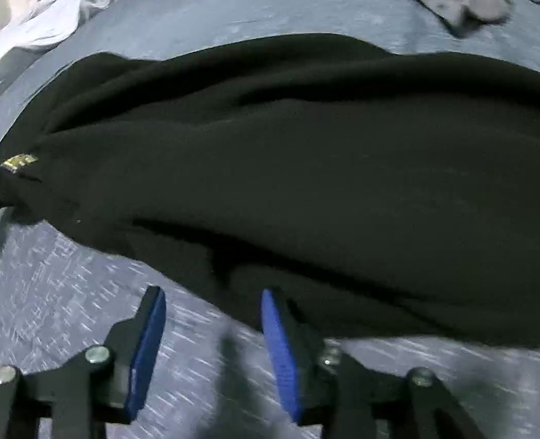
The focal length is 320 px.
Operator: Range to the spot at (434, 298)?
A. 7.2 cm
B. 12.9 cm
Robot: B.
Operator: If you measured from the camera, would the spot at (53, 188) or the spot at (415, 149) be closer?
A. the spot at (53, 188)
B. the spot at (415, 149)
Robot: B.
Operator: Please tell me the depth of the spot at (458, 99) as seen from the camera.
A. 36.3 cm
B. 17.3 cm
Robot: B.
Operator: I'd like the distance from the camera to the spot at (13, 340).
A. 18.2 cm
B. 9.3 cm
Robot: A.
